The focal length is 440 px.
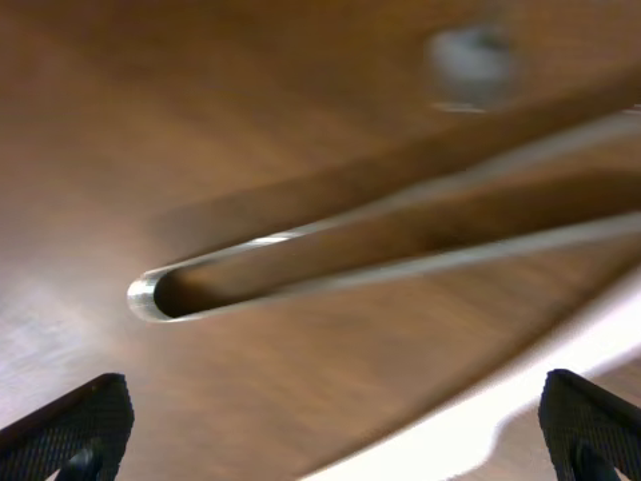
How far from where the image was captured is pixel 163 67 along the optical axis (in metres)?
0.179

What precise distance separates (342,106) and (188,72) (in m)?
0.064

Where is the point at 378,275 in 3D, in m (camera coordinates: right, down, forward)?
(0.023, 0.014, 0.168)

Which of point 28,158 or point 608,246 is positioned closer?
point 608,246

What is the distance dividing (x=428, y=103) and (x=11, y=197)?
17.9 cm

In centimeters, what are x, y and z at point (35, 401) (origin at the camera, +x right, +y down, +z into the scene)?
(-12.5, 7.1, 19.5)

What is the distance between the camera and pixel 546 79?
155 mm

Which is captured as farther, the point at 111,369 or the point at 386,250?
the point at 111,369

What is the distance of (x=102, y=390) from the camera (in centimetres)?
8.7

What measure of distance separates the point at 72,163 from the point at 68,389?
9.7 centimetres

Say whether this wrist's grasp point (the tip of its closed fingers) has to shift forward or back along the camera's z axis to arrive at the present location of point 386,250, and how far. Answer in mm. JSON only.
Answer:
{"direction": "forward", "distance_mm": 72}

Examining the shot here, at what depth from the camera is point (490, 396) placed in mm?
159

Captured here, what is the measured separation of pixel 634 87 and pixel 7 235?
258 millimetres

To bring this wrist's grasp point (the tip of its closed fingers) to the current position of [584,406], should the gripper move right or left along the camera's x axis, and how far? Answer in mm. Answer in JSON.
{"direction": "right", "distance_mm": 45}

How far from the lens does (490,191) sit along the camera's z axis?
0.523ft

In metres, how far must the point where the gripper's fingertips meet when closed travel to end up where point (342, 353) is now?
0.078

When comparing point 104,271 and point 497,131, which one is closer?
point 497,131

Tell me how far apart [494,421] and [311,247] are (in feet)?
0.321

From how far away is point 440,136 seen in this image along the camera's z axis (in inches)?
6.37

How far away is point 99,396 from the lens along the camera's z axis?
0.281 feet

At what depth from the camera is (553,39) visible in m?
0.154

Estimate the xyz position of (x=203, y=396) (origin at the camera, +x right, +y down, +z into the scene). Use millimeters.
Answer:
(-48, 65, 182)

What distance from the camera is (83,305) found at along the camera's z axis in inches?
7.43

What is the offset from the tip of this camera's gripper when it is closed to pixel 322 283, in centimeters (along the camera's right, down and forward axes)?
(-0.2, -1.7, 7.7)
